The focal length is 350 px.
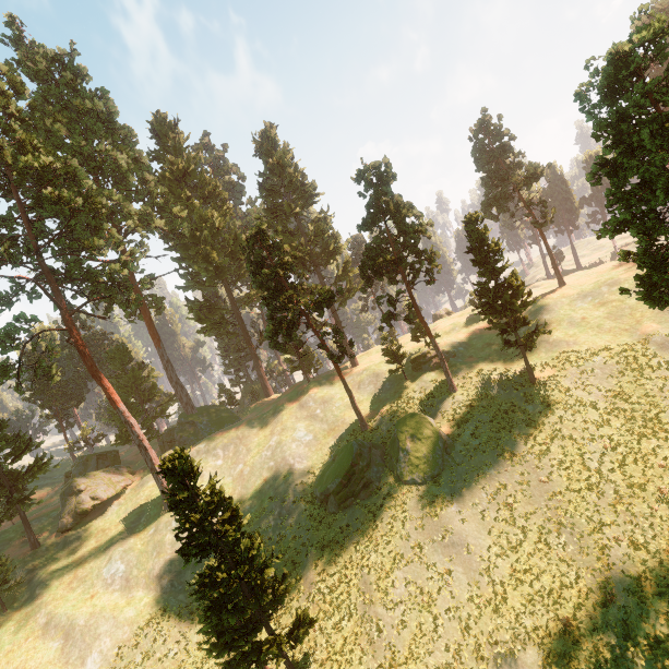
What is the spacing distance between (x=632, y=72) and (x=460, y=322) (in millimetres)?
36067

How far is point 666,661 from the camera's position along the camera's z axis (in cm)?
1591

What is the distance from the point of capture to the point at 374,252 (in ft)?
107

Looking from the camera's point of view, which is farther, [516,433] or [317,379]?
[317,379]

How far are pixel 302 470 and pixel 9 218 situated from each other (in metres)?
40.8

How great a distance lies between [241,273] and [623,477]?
5261cm

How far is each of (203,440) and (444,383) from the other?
107 feet

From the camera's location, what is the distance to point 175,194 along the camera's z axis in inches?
2196

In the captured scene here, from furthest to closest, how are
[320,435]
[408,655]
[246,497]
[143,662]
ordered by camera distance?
1. [320,435]
2. [246,497]
3. [143,662]
4. [408,655]

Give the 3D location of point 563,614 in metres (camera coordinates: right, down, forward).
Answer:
(12.37, 15.11, 18.83)

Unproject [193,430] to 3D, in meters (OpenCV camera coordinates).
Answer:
(-20.67, 14.07, 51.82)

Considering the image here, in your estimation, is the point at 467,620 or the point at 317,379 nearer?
the point at 467,620

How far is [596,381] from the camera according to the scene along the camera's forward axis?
29.1 m

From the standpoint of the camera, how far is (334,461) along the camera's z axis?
1321 inches

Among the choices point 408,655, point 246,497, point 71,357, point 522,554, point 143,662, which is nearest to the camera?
point 408,655

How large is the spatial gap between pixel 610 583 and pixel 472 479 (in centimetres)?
945

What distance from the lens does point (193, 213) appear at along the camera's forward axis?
57269 mm

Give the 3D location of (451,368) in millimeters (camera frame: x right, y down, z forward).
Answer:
(13040, 3741, 38798)

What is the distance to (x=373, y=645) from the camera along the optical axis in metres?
21.4

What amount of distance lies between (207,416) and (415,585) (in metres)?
39.9

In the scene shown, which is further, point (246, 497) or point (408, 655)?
point (246, 497)

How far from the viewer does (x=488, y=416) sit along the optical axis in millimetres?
30704

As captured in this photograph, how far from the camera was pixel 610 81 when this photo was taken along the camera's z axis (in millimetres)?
16095
